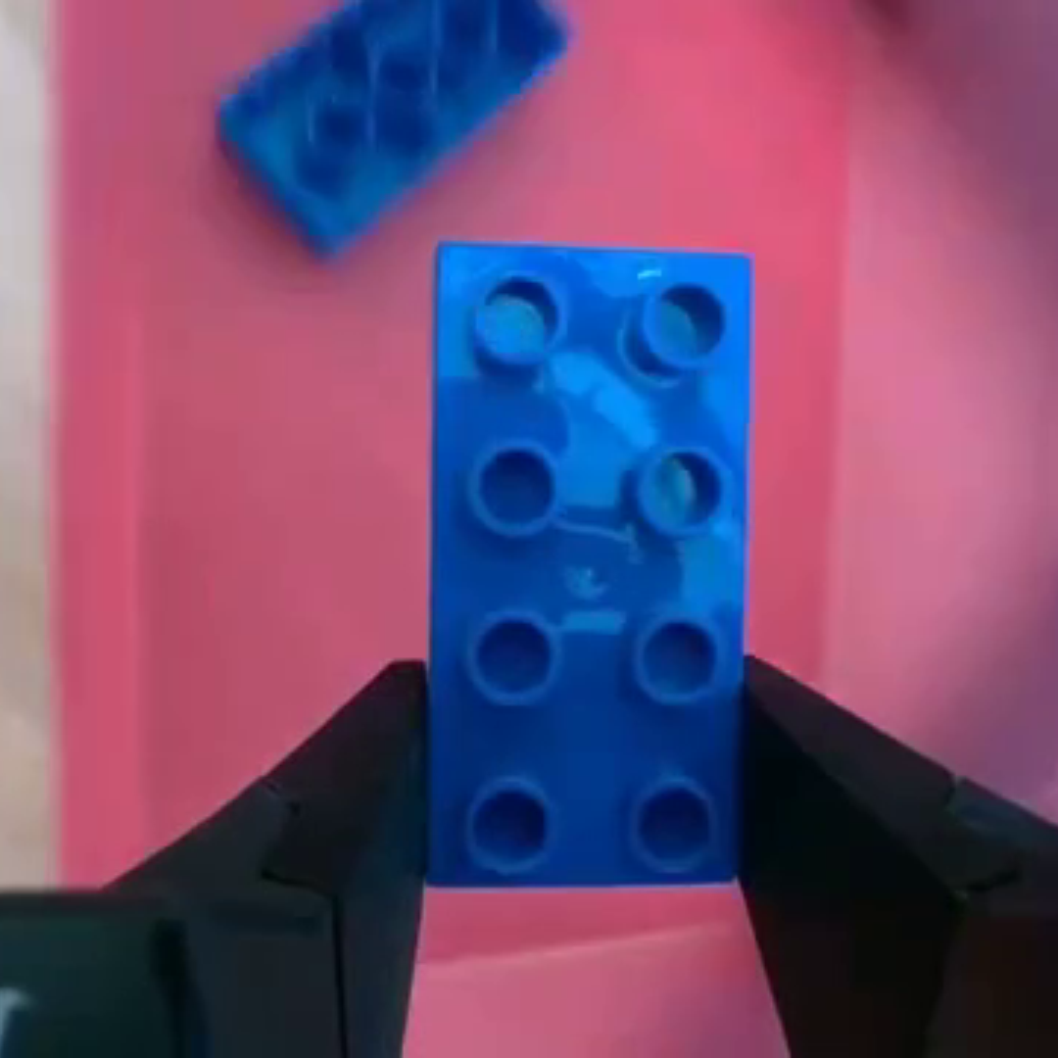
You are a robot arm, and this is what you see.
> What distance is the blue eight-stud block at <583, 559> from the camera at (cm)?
It's 9.1 centimeters away.
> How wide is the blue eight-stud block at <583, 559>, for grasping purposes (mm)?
I'd put it at 31 millimeters.
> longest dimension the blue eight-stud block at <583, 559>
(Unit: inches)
I make the blue eight-stud block at <583, 559> about 2.4 inches.
